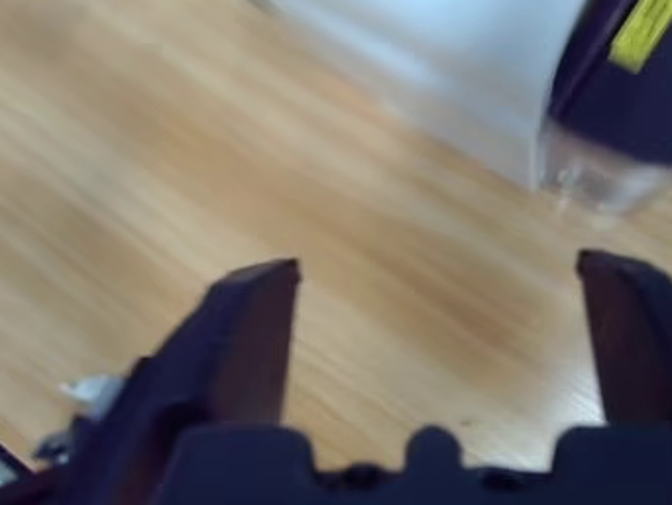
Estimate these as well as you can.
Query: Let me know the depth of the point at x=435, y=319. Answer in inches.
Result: 15.1 in
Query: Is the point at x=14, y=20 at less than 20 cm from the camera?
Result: nope
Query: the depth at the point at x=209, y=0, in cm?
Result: 45.2 cm
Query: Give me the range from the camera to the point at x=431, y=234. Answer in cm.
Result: 38.8 cm
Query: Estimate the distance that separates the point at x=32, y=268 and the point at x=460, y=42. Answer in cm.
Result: 40.8 cm
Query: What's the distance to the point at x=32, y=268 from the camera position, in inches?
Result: 19.3 in
